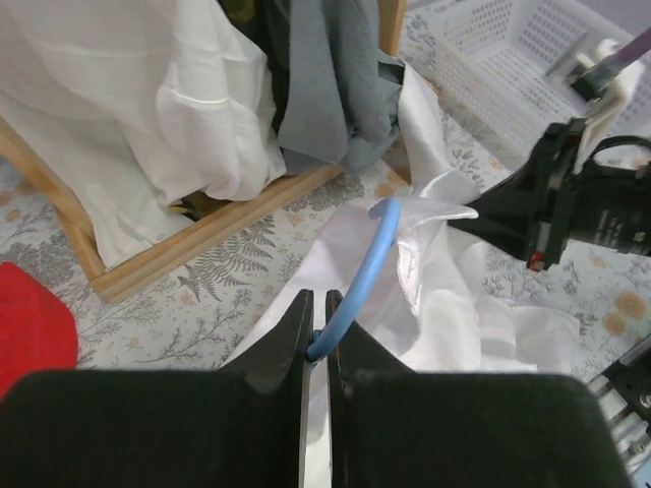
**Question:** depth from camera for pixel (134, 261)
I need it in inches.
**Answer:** 19 in.

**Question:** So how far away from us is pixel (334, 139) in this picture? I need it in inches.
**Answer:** 17 in.

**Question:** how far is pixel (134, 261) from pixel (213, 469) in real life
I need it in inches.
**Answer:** 20 in.

